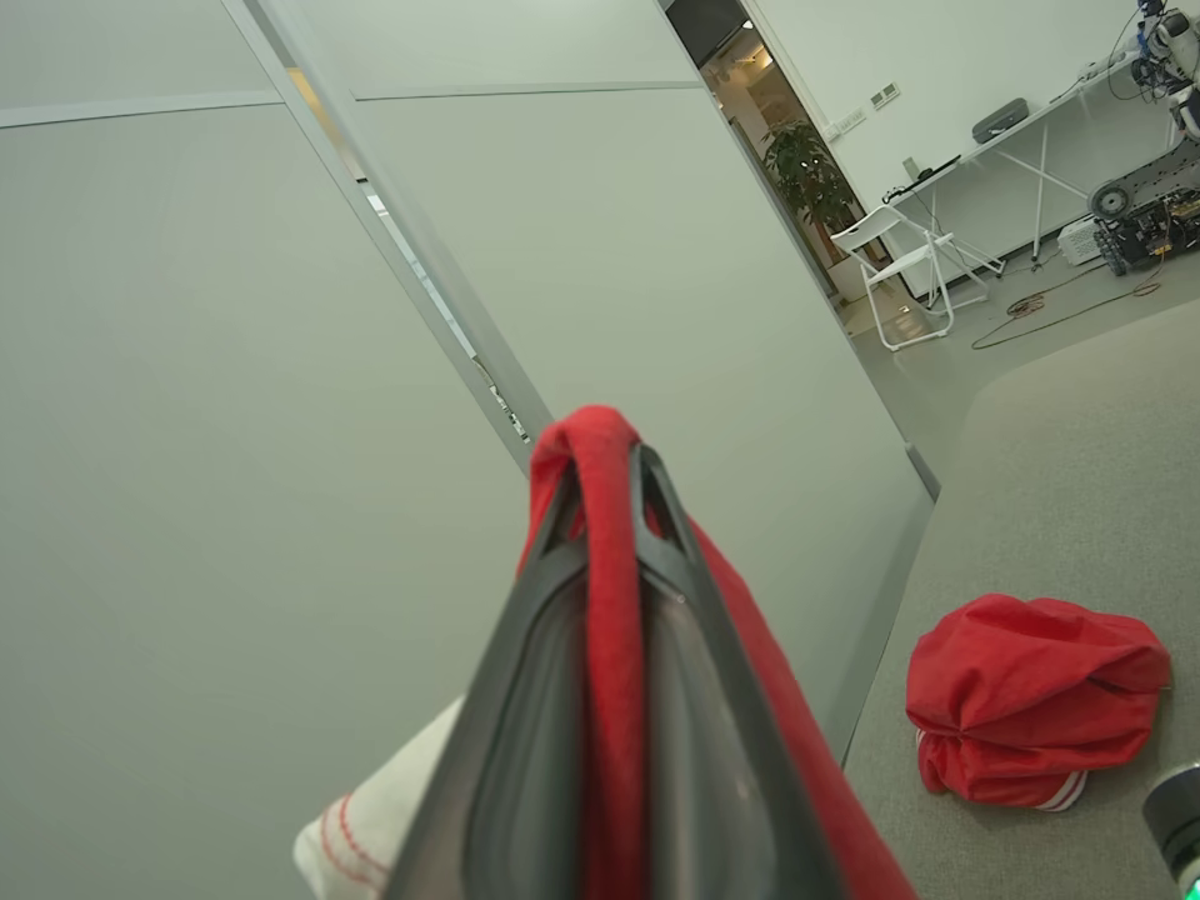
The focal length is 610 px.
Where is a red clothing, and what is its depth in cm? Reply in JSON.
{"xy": [1036, 676], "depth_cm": 39.3}
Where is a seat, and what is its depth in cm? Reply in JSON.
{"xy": [870, 229], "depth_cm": 321.1}
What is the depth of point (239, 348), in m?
0.565
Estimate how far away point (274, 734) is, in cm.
47.8
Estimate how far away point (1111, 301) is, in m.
2.328
